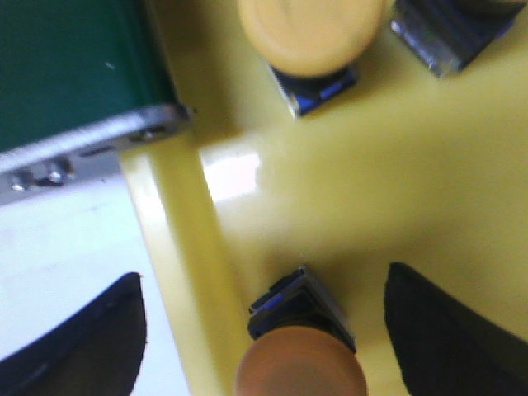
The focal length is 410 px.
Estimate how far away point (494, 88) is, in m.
0.177
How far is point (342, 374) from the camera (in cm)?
11.2
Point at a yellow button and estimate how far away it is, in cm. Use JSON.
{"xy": [307, 37], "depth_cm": 10.8}
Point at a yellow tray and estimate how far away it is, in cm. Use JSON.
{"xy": [407, 171], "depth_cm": 18.2}
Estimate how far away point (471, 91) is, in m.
0.178
